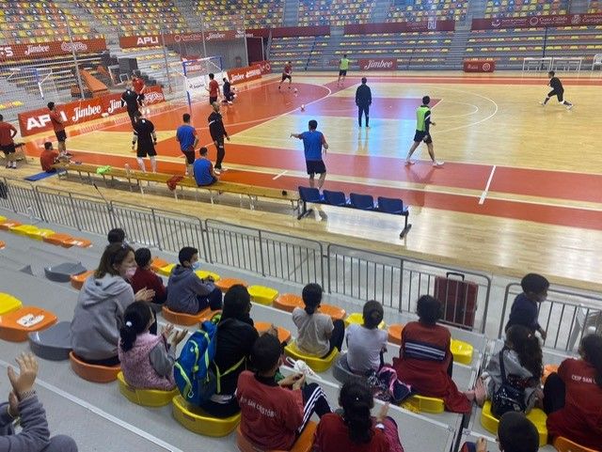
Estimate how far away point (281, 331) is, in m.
4.789
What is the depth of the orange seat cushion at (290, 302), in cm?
577.3
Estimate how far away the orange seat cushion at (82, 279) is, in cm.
612.5
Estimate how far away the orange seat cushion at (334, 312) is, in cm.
548.0
